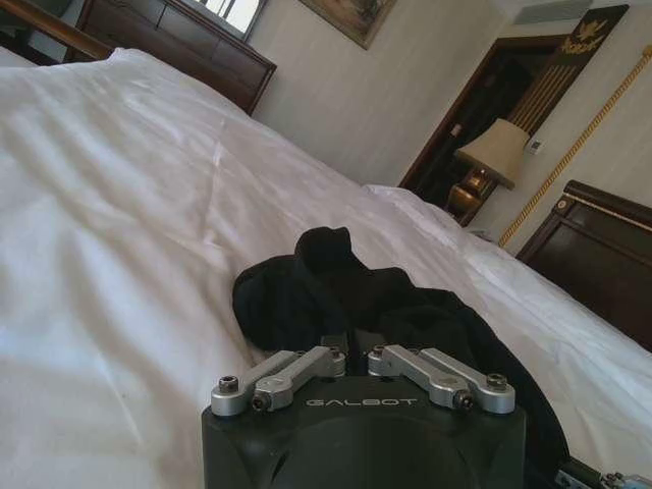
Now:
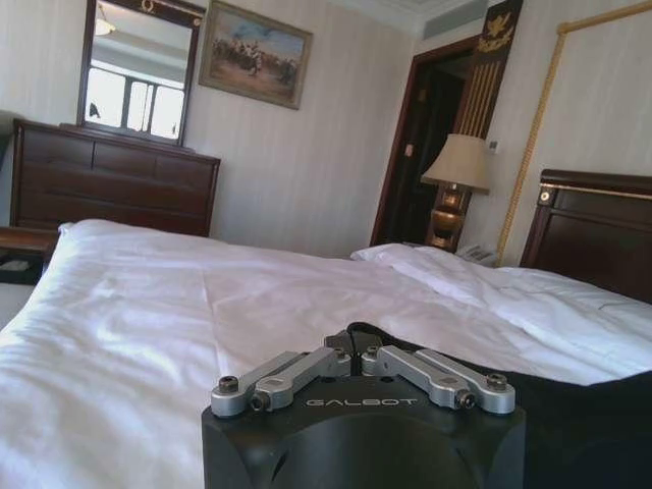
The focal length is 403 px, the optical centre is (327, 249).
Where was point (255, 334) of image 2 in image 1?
[252, 158]
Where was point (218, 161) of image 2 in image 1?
[274, 67]
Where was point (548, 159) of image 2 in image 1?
[580, 173]
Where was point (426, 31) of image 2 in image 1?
[519, 16]
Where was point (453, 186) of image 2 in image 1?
[483, 171]
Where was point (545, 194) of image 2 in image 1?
[563, 202]
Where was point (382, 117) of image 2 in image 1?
[443, 88]
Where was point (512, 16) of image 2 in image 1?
[608, 25]
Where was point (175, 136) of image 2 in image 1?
[244, 30]
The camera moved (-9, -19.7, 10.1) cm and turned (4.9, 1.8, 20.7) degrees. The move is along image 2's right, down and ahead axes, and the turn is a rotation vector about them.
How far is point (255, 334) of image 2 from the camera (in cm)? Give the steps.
Match in image 1: (252, 158)
Lens distortion: small
Corrected for the turn = (252, 158) rotated by (-4.9, -1.8, -20.7) degrees = (219, 227)
Disparity in y = 227 − 334 = -107 px
Pixels from centre = 227 − 249 = -22 px
Depth = (focal length × move down − pixels from centre × move ahead) ÷ disparity = (403 × (-19.7) − (-22) × 10.1) ÷ (-107) = (-7939.1 − (-222.2)) ÷ (-107) = -7716.9 ÷ (-107) = 72.1 cm
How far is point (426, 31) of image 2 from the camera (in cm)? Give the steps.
Match in image 1: (519, 16)
Lens distortion: small
Corrected for the turn = (519, 16) rotated by (-4.9, -1.8, -20.7) degrees = (412, 15)
Disparity in y = 15 − 31 = -16 px
Pixels from centre = 15 − 249 = -234 px
Depth = (focal length × move down − pixels from centre × move ahead) ÷ disparity = (403 × (-19.7) − (-234) × 10.1) ÷ (-16) = (-7939.1 − (-2363.4)) ÷ (-16) = -5575.7 ÷ (-16) = 348.5 cm
